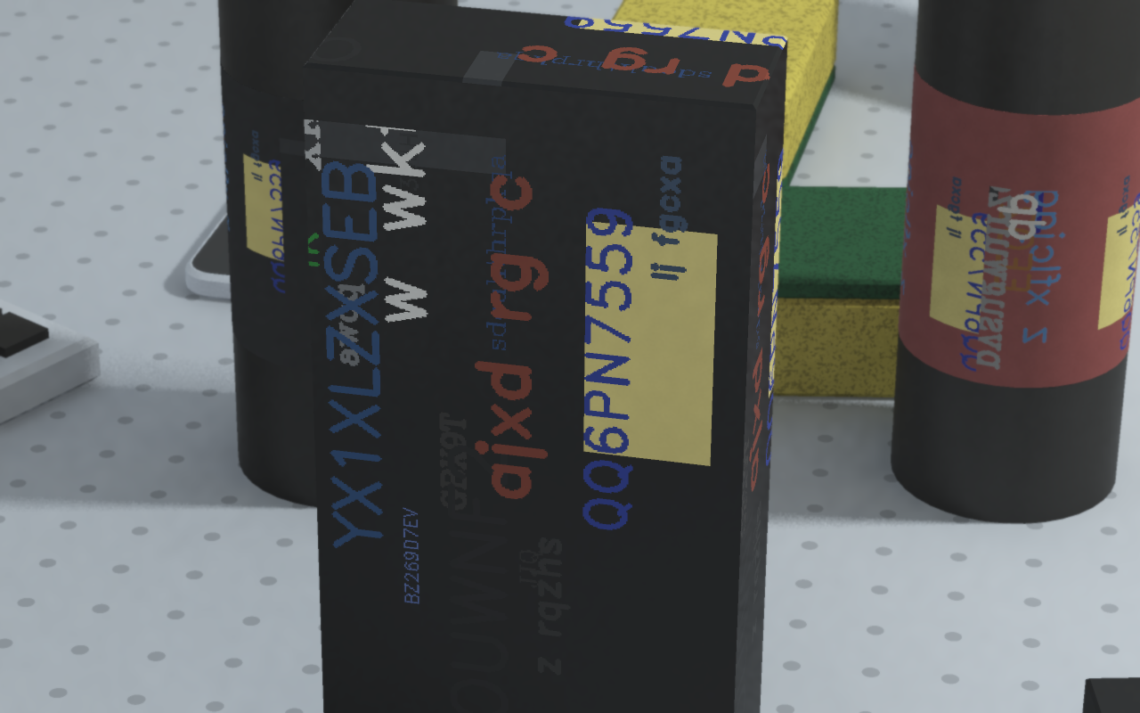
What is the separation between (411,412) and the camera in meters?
0.67

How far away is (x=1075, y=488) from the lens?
2.779 ft

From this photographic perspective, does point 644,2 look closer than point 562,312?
No

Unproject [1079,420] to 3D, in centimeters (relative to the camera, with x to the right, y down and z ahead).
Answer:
(13.1, 1.6, 83.7)

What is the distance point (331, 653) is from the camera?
2.303 ft

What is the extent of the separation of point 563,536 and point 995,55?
0.624 ft

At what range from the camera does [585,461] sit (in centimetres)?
66.6

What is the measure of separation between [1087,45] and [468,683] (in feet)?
0.73

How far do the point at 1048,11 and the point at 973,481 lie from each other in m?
0.13

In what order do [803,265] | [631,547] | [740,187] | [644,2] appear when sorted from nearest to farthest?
[740,187] → [631,547] → [803,265] → [644,2]

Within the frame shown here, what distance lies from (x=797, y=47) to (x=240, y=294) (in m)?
0.27

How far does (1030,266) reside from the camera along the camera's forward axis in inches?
32.00

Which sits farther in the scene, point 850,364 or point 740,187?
point 850,364

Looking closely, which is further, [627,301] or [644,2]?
[644,2]

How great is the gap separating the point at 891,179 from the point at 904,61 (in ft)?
0.32

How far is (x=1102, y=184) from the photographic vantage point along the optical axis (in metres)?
0.81

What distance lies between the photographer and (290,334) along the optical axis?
831mm

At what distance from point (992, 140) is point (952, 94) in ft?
0.05

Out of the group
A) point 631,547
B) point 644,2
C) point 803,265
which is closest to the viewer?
point 631,547

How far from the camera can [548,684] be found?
27.29 inches

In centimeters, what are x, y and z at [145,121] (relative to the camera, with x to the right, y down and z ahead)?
(-13.9, -7.7, 107.4)

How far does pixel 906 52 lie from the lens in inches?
44.57

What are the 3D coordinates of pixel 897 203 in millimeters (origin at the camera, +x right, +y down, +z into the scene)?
(94, -44, 934)
